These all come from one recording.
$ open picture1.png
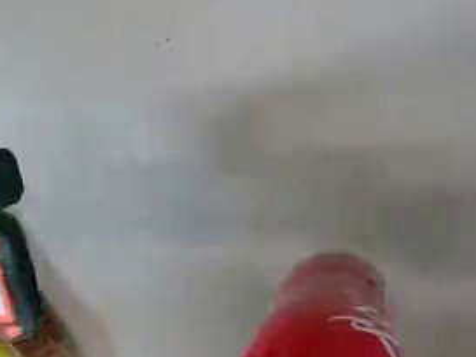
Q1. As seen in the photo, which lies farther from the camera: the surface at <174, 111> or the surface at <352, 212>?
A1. From the camera's viewpoint, the farther of the surface at <174, 111> and the surface at <352, 212> is the surface at <174, 111>.

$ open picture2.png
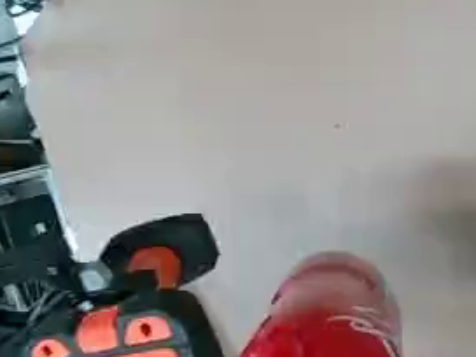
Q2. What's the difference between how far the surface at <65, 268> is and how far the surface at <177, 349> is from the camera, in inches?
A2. From the viewpoint, the surface at <65, 268> is farther than the surface at <177, 349> by approximately 2.8 inches.

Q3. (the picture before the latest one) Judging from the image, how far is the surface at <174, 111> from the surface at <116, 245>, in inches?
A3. The straight-line distance between the surface at <174, 111> and the surface at <116, 245> is 7.8 inches.

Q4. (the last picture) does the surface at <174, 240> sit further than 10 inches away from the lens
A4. Yes.

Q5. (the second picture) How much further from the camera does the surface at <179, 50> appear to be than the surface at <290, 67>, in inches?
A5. Subtracting the depth of the surface at <290, 67> from that of the surface at <179, 50> gives 6.6 inches.

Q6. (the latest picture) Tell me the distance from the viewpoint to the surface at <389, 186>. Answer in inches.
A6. The camera sees the surface at <389, 186> at a depth of 18.9 inches.

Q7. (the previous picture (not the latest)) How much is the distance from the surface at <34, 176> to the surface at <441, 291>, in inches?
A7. Taking depth into account, the surface at <34, 176> and the surface at <441, 291> are 20.5 inches apart.

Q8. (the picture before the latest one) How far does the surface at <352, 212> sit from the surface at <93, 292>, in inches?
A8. The surface at <93, 292> and the surface at <352, 212> sit about 16.3 inches from each other.

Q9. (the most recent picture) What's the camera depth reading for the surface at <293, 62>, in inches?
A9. The surface at <293, 62> sits 21.5 inches from the camera.

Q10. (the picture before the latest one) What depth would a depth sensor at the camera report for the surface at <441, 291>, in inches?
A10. The surface at <441, 291> sits 16.3 inches from the camera.

